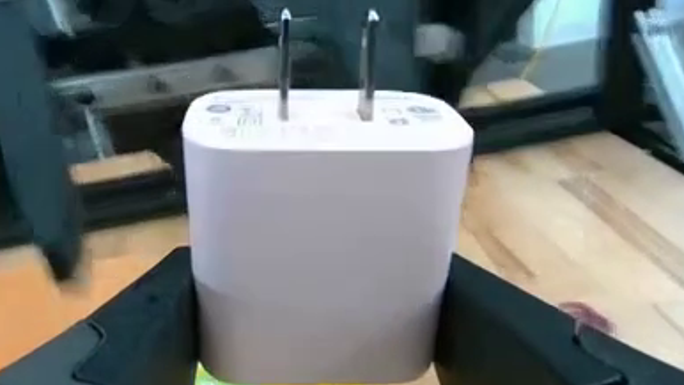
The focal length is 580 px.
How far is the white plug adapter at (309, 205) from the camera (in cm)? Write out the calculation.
Actual size ≈ 3.7 cm
Edges: (188, 211), (461, 199)
Size in the image = √((461 − 188)² + (211 − 199)²) = 273 px
Distance = focal length × actual size / size in the image = 580 × 3.7 / 273 = 7.9 cm
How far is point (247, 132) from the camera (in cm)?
7.5
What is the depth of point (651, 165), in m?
0.48
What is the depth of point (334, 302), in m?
0.08
